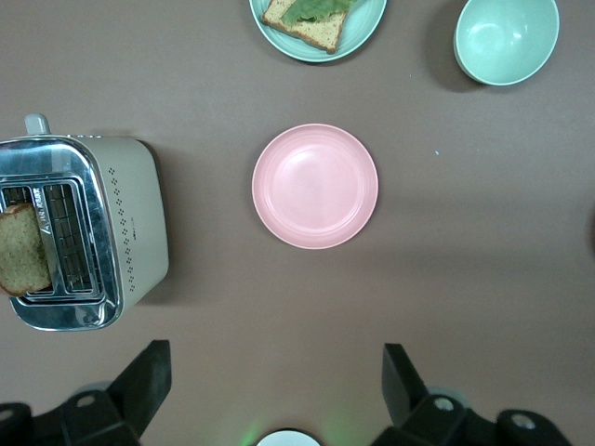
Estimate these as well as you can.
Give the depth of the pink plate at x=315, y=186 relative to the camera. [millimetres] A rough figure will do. 587 mm.
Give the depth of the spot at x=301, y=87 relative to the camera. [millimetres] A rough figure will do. 555 mm.
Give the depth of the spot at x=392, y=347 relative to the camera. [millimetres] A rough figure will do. 142 mm.
